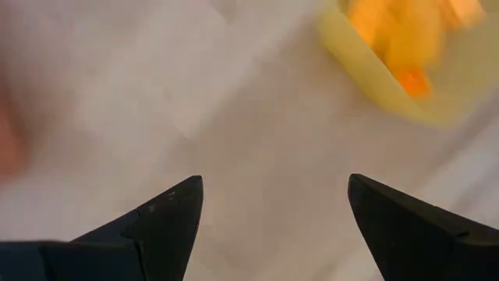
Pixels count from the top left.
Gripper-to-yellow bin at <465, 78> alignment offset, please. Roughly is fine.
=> Jog 192 millimeters right and 32 millimeters up.
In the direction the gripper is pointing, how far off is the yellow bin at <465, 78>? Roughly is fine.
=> Approximately 148 millimeters.
